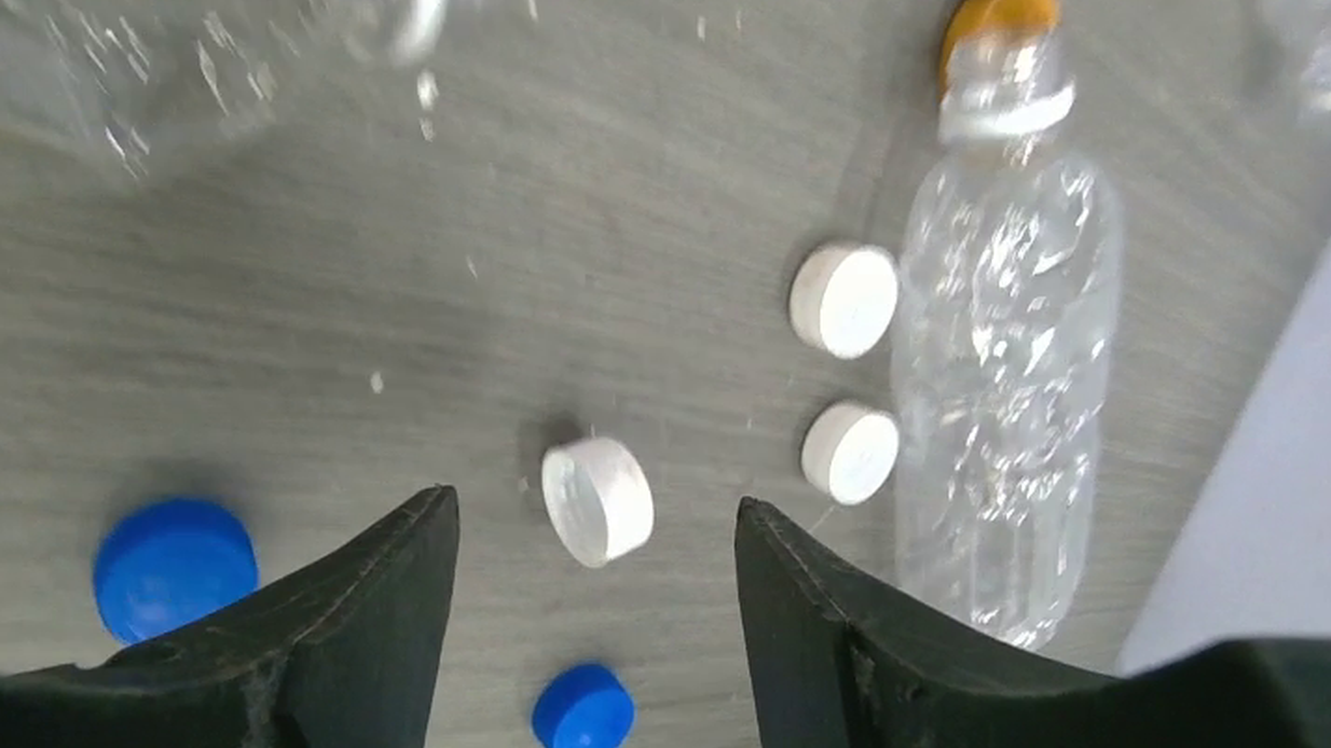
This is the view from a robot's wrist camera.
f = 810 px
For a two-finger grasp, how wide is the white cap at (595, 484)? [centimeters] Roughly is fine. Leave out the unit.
3

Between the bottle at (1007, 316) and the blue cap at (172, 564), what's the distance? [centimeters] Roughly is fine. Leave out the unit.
21

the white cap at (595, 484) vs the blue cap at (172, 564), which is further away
white cap

